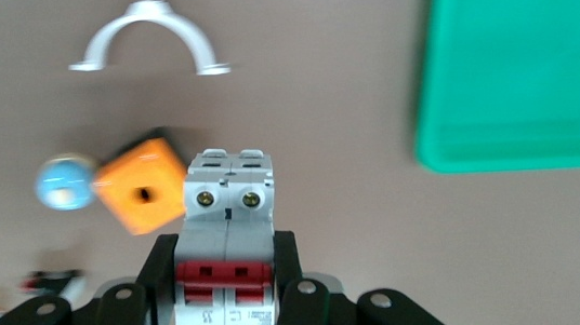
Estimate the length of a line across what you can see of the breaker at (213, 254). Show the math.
Physical size ≈ 3.4 cm
Endpoints: (174, 254), (273, 254)
Size in the image = 273 - 174 = 99 px
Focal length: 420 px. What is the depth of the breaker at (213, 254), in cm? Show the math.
Distance from the camera = focal length · physical size / size in the image = 420 · 3.4 / 99 = 14.4 cm
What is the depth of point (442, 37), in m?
0.422
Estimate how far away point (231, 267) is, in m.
0.140
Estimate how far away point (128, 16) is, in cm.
41.5
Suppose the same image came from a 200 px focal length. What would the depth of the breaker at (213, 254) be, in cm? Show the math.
Distance from the camera = focal length · physical size / size in the image = 200 · 3.4 / 99 = 6.9 cm
